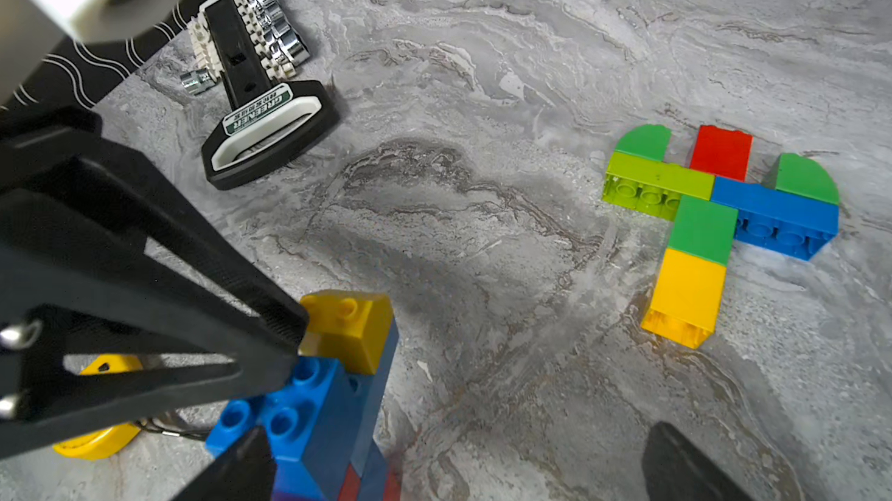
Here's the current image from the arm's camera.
Question: I need to know whether the yellow brick at column 689, row 287 is less than 91 mm from the hand's fingertips. (Y/N)
Answer: N

Question: I need to know whether the blue brick at column 786, row 224 is less than 400 mm from the hand's fingertips. (Y/N)
Answer: Y

